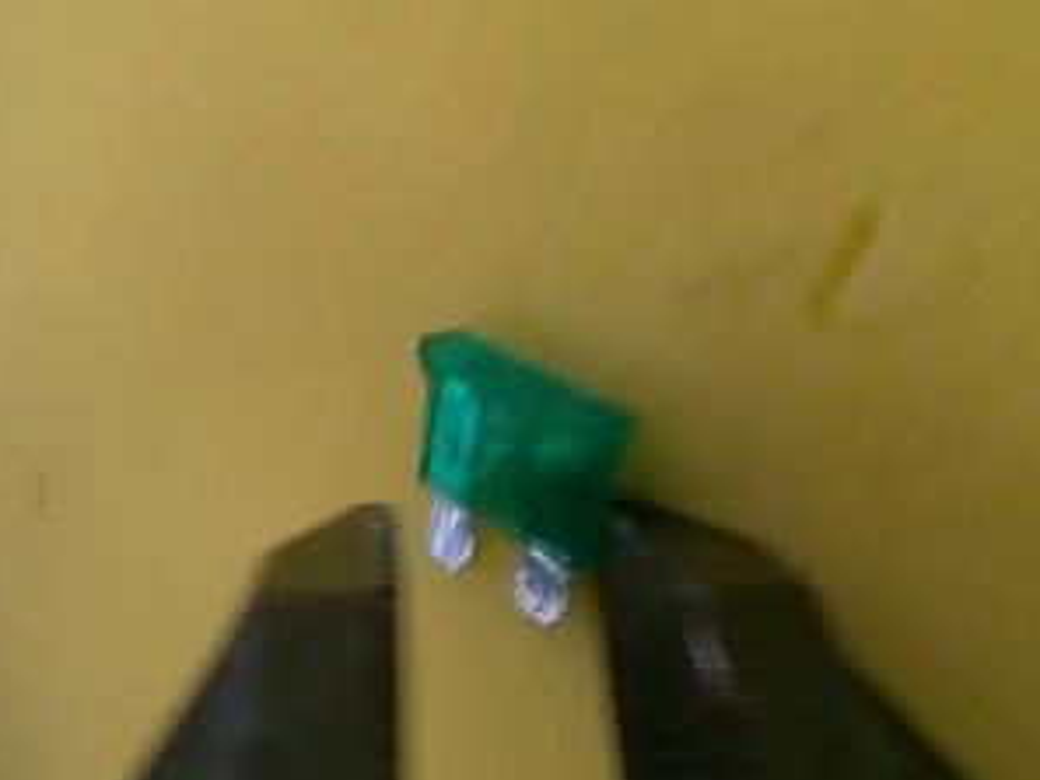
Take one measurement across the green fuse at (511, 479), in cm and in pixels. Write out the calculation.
Real size ≈ 1.5 cm
Endpoints: (423, 433), (606, 529)
Size in the image = √((606 − 423)² + (529 − 433)²) = 207 px
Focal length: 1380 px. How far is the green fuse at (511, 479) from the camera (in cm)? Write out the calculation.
Depth = focal length × real size / size in the image = 1380 × 1.5 / 207 = 10.0 cm
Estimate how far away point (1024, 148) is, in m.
0.075
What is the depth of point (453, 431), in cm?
10.1
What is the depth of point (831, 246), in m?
0.084
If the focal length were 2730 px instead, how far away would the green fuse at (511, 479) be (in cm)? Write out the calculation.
Depth = focal length × real size / size in the image = 2730 × 1.5 / 207 = 19.8 cm
